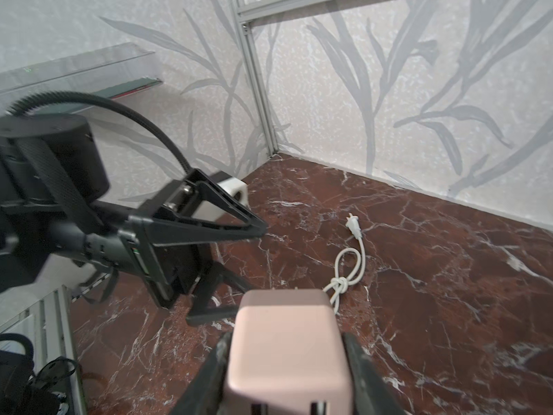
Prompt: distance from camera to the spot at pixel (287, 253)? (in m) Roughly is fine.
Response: 0.50 m.

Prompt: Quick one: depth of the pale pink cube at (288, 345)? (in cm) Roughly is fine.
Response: 8 cm.

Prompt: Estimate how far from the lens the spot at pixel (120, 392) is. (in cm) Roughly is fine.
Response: 38 cm.

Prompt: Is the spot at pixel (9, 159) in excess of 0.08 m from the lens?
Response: Yes.

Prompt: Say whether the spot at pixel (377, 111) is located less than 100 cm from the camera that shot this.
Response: Yes.

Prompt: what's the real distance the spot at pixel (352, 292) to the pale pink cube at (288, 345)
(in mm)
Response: 362 mm.

